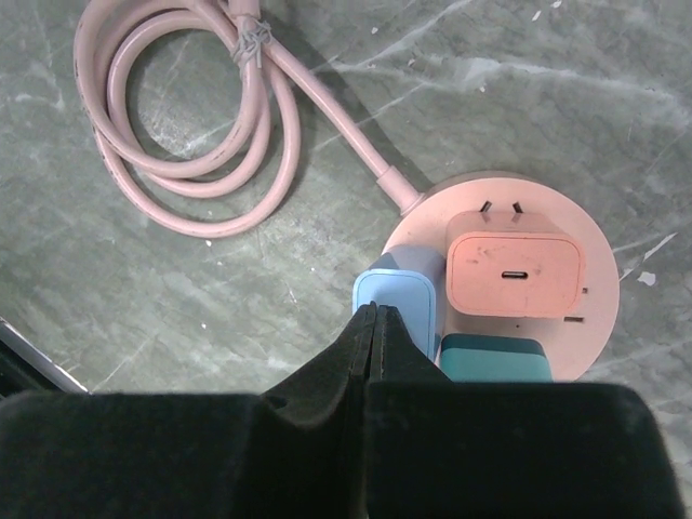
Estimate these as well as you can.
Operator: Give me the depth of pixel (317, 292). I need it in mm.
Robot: 229
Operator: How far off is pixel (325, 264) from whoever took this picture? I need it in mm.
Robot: 225
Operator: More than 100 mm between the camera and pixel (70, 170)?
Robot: Yes
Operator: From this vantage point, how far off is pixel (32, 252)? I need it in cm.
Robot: 25.4
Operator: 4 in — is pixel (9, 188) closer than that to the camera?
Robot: No
